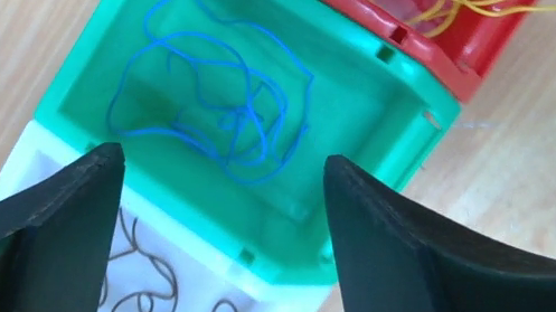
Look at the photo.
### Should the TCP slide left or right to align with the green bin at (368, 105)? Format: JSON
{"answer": "right"}

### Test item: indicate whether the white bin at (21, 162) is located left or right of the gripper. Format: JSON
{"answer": "left"}

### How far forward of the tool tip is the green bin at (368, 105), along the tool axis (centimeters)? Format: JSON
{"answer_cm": 10.1}

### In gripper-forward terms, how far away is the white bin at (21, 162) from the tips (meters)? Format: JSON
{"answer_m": 0.046}

